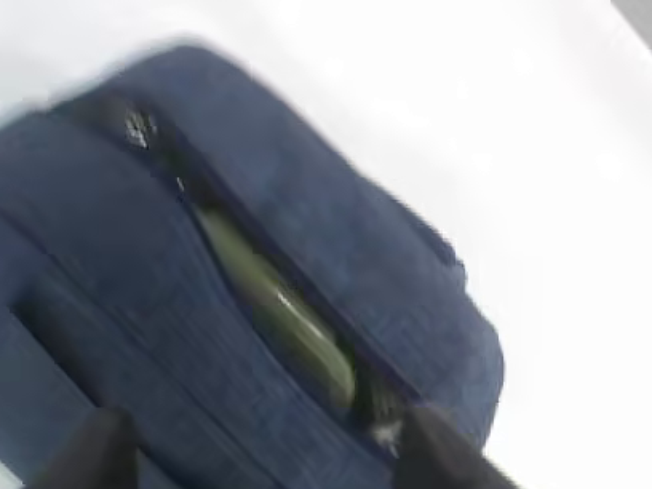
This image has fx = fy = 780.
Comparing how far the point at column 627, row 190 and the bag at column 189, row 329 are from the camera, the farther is the point at column 627, row 190.
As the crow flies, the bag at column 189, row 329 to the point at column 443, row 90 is 43.3 cm.
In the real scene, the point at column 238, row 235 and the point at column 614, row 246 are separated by 45.1 cm, point to point.
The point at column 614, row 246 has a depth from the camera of 63.0 cm.
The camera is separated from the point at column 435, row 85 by 61.7 cm.
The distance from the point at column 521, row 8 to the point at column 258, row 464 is 57.3 cm.
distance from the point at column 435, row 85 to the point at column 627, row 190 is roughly 18.3 cm
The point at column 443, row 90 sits 61.9 cm from the camera.
